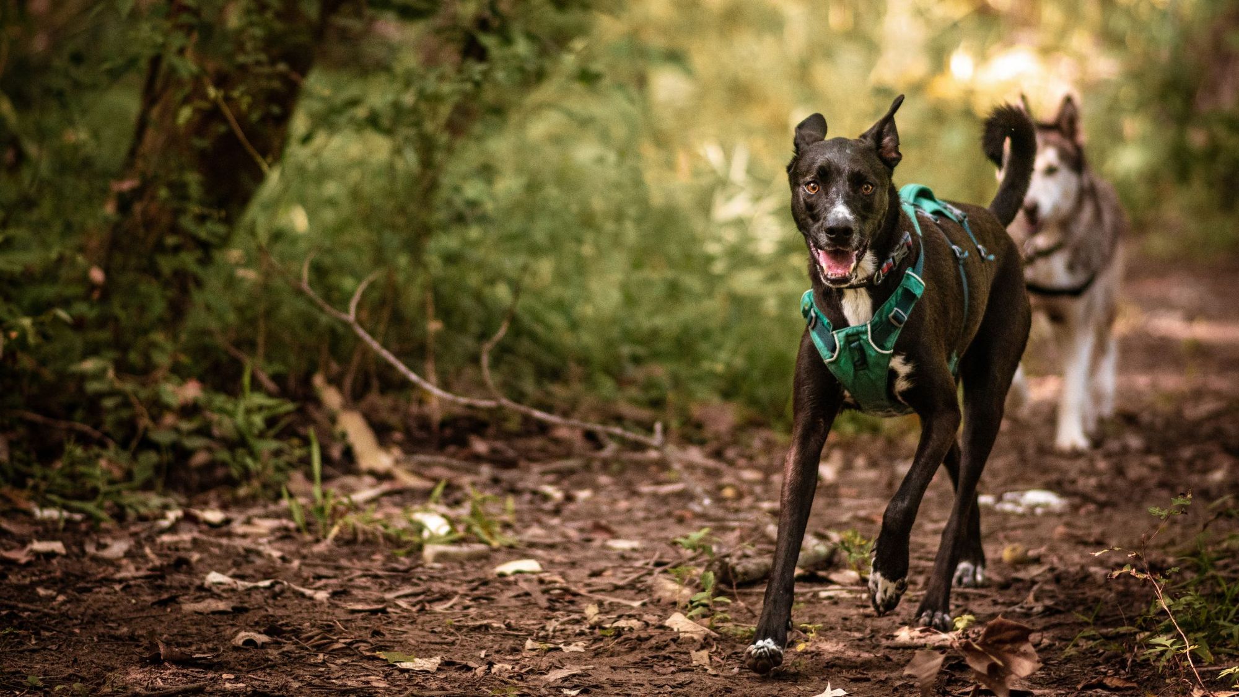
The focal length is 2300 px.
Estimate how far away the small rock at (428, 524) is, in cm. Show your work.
Opposite edges: (411, 520), (448, 520)
Real span ~ 15.5 cm
Span in the image = 448 - 411 = 37 px
Distance = focal length * real span / span in the image = 2300 * 15.5 / 37 = 963.5 cm
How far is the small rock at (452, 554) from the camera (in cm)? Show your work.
Opposite edges: (422, 553), (489, 552)
Real span ~ 26.7 cm
Span in the image = sqrt((489 - 422)**2 + (553 - 552)**2) = 67 px
Distance = focal length * real span / span in the image = 2300 * 26.7 / 67 = 916.6 cm
